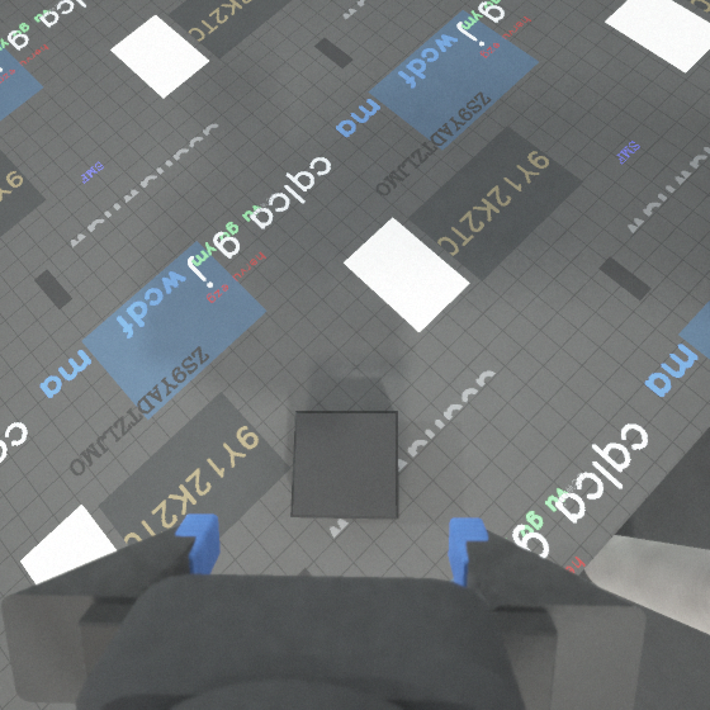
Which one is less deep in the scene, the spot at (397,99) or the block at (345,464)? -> the block at (345,464)
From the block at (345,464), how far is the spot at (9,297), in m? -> ~0.228 metres
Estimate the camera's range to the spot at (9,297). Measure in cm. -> ~30.4 centimetres
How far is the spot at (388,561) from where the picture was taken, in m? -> ~0.248 metres
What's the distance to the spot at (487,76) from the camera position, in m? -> ~0.320 metres
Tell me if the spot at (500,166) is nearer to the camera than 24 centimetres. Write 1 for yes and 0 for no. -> 0
